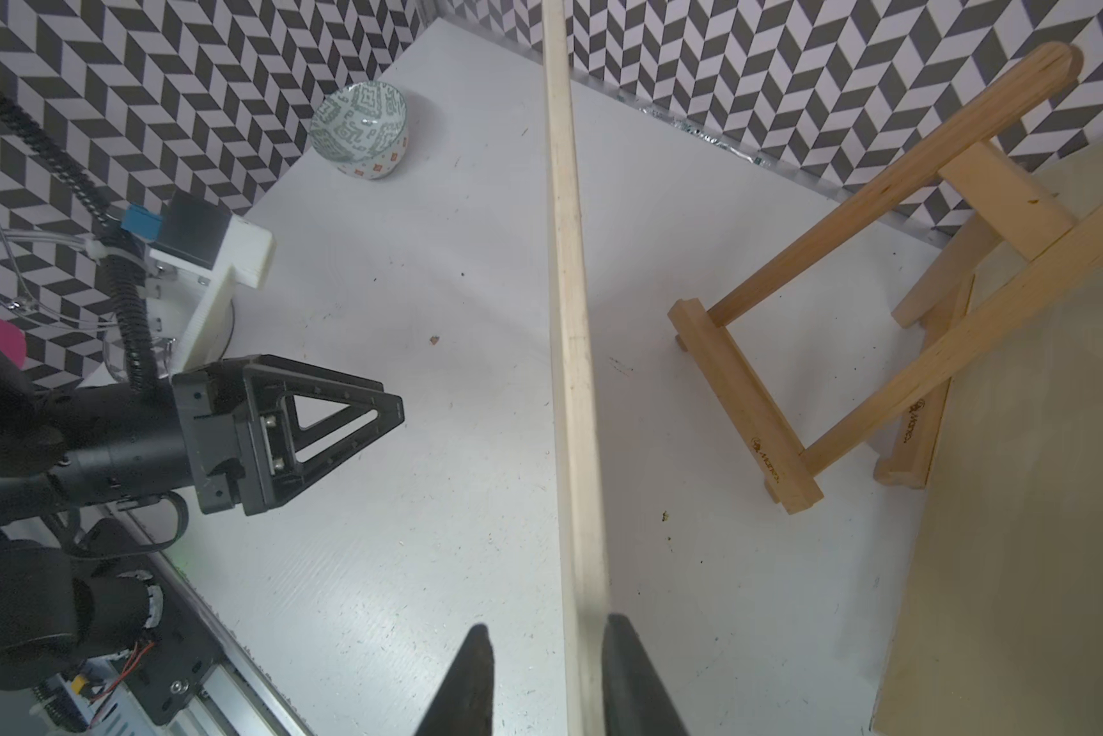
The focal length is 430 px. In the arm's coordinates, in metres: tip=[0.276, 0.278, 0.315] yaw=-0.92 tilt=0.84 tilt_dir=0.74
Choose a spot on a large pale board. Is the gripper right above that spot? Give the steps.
Large pale board: pixel (1004, 532)
Going straight down, the gripper lands at: (544, 591)
Offset right in the picture ≈ 0.289 m
Offset up in the picture ≈ 0.038 m
Picture right, in the arm's axes = (cos(yaw), sin(yaw)) = (cos(-0.92), sin(-0.92)) = (0.606, -0.796)
Picture up, in the arm's axes = (-sin(yaw), cos(yaw)) = (0.796, 0.606)
Move = offset right × picture right + offset up × picture up = 0.289 × (0.606, -0.796) + 0.038 × (0.796, 0.606) = (0.205, -0.207) m
Goal = tip + move = (0.276, 0.278) + (0.205, -0.207) = (0.481, 0.071) m
Distance to move = √(0.205² + (-0.207)²) = 0.291 m
Lined up (within 0.02 m)? 0.291 ≥ 0.02, so no
